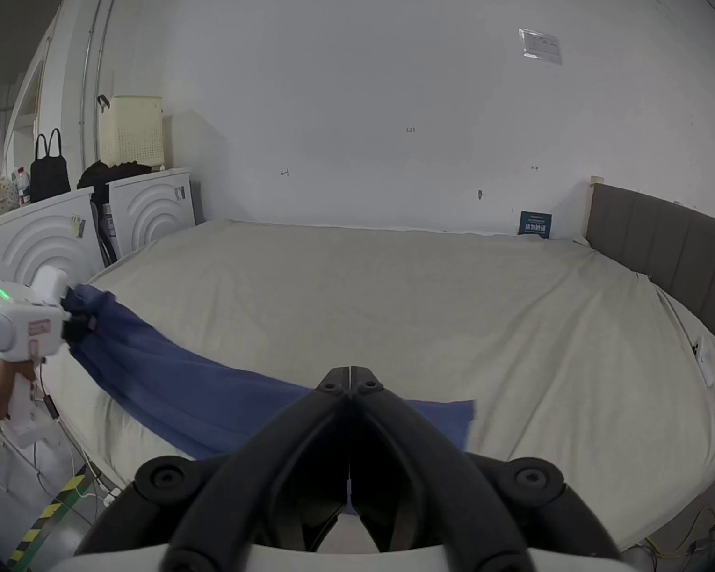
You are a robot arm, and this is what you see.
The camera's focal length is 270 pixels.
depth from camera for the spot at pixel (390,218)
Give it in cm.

124.3 cm

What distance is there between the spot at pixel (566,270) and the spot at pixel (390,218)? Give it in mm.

813 mm

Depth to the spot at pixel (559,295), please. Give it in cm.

55.7 cm

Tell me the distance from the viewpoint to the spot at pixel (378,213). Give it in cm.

124.5 cm

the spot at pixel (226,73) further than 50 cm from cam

yep

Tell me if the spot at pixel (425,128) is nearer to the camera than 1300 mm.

yep

